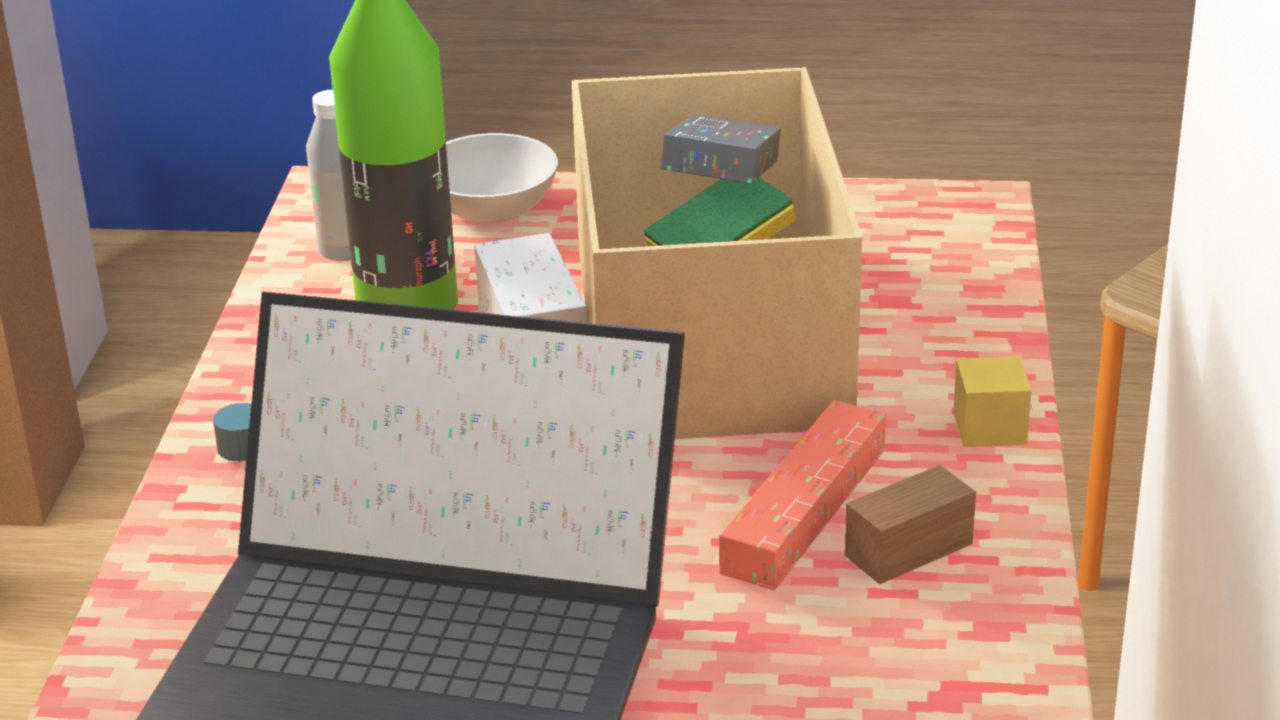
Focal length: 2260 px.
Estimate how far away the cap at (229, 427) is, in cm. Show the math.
Actual size ≈ 4.4 cm
Edges: (227, 459), (232, 404)
Size in pixels = √((232 − 227)² + (459 − 404)²) = 55 px
Distance = focal length × actual size ÷ size in pixels = 2260 × 4.4 ÷ 55 = 180.8 cm
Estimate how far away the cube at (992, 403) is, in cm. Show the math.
Actual size ≈ 6.8 cm
Edges: (990, 357), (994, 445)
Size in pixels = √((994 − 990)² + (445 − 357)²) = 88 px
Distance = focal length × actual size ÷ size in pixels = 2260 × 6.8 ÷ 88 = 174.6 cm
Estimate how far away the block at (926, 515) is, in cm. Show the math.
Actual size ≈ 10.0 cm
Edges: (845, 551), (975, 495)
Size in pixels = √((975 − 845)² + (551 − 495)²) = 142 px
Distance = focal length × actual size ÷ size in pixels = 2260 × 10.0 ÷ 142 = 159.2 cm
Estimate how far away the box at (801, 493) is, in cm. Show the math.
Actual size ≈ 5.4 cm
Edges: (773, 471), (831, 516)
Size in pixels = √((831 − 773)² + (516 − 471)²) = 73 px
Distance = focal length × actual size ÷ size in pixels = 2260 × 5.4 ÷ 73 = 167.2 cm
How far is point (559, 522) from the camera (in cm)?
157.7
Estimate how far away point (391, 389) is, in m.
1.602
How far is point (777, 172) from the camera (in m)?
1.975
